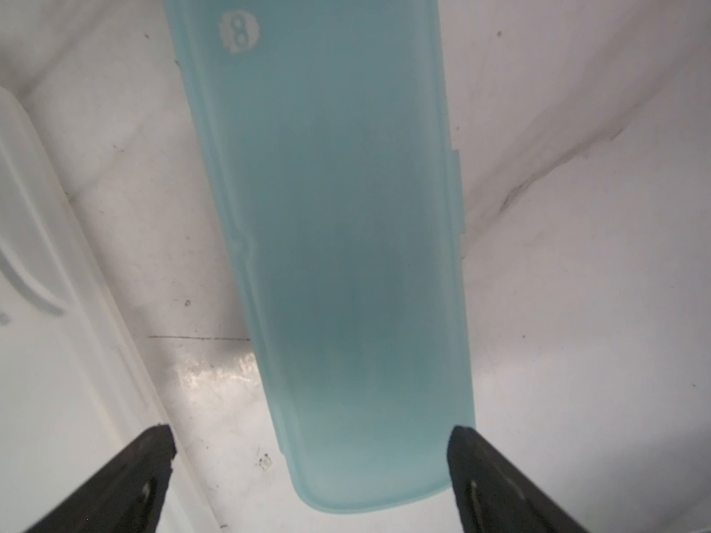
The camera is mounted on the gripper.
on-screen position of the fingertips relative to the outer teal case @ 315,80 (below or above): below
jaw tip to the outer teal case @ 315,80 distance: 10.9 cm
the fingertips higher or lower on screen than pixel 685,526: higher
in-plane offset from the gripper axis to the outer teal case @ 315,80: left by 0.1 cm, then up by 9.6 cm
